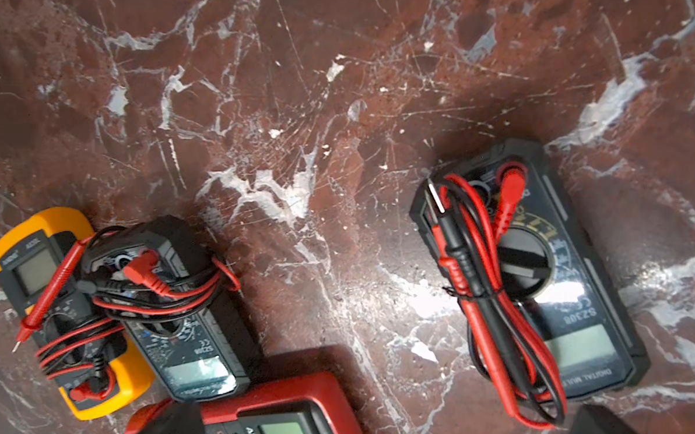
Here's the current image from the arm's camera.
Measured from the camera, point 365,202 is 22.4 cm away.
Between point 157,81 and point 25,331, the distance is 19.1 cm.
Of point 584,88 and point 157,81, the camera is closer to point 584,88.
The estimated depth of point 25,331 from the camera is 30.0 cm.
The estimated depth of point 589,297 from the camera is 16.3 cm.
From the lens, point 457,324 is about 22.5 cm away.
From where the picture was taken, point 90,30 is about 26.3 cm away.
